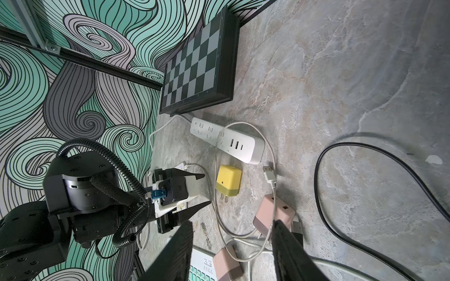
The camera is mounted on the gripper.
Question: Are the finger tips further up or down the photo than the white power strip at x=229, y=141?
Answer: Down

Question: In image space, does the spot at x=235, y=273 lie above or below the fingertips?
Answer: Below

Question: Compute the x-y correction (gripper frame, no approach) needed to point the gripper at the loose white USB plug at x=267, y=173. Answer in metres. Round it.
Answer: Right 0.05 m, down 0.06 m

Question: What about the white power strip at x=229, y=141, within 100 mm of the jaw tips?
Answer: No

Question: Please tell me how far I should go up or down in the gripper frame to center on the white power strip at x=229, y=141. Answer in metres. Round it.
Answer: Down 0.04 m

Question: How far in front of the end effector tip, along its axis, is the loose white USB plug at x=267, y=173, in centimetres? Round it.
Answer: About 12 cm

